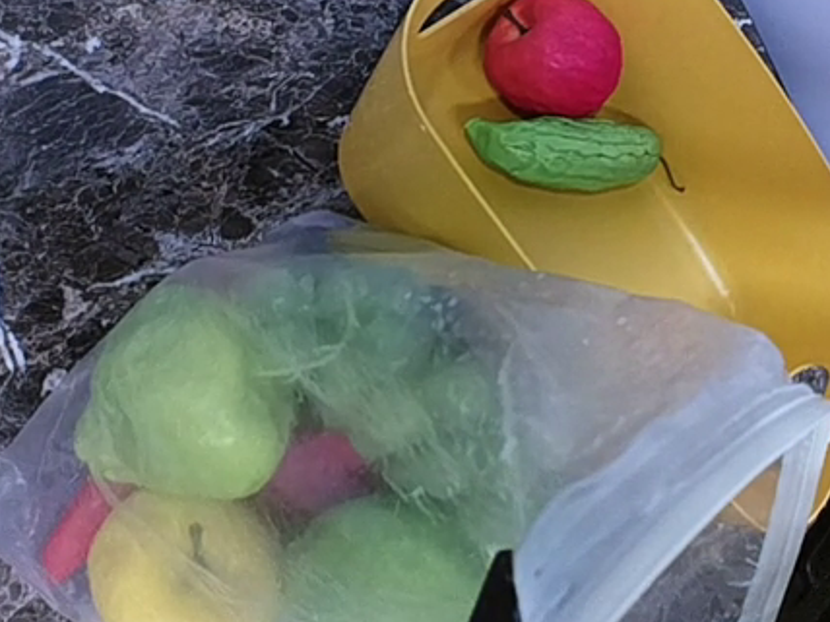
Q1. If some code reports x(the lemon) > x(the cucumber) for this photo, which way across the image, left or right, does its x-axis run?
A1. Left.

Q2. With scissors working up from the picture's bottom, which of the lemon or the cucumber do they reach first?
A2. The lemon.

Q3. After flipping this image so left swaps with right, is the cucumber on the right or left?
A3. Left.

